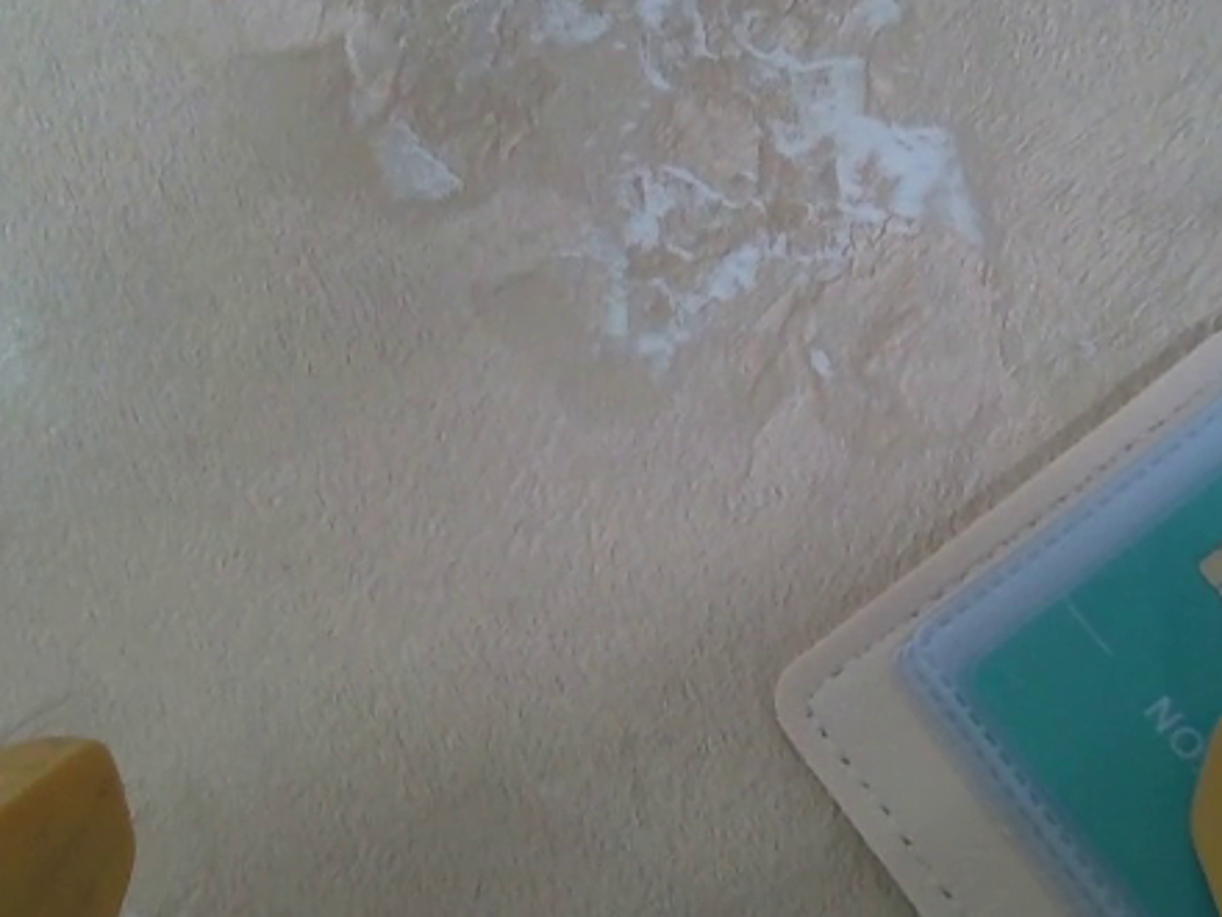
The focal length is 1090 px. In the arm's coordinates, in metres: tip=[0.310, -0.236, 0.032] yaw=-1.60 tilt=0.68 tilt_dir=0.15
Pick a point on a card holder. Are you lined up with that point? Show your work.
Card holder: pixel (890, 768)
Going straight down, the gripper lands at: (673, 749)
Gap right in the picture: about 0.022 m
Gap up in the picture: about -0.001 m
Picture right, in the arm's axes = (cos(yaw), sin(yaw)) = (cos(-1.60), sin(-1.60)) = (-0.029, -1.000)
Picture up, in the arm's axes = (-sin(yaw), cos(yaw)) = (1.000, -0.029)
Move = gap right * picture right + gap up * picture up = 0.022 * (-0.029, -1.000) + (-0.001) * (1.000, -0.029) = (-0.002, -0.022) m
Target = tip + move = (0.310, -0.236) + (-0.002, -0.022) = (0.308, -0.258) m
Distance to move = sqrt((-0.002)^2 + (-0.022)^2) = 0.022 m
Lined up (within 0.02 m)? 0.022 >= 0.02, so no
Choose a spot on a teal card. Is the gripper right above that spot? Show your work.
Teal card: pixel (1153, 634)
Going straight down, the gripper lands at: (673, 749)
Gap right in the picture: about 0.047 m
Gap up in the picture: about 0.011 m
Picture right, in the arm's axes = (cos(yaw), sin(yaw)) = (cos(-1.60), sin(-1.60)) = (-0.029, -1.000)
Picture up, in the arm's axes = (-sin(yaw), cos(yaw)) = (1.000, -0.029)
Move = gap right * picture right + gap up * picture up = 0.047 * (-0.029, -1.000) + 0.011 * (1.000, -0.029) = (0.010, -0.047) m
Target = tip + move = (0.310, -0.236) + (0.010, -0.047) = (0.320, -0.283) m
Distance to move = sqrt(0.010^2 + (-0.047)^2) = 0.048 m
Lined up (within 0.02 m)? 0.048 >= 0.02, so no
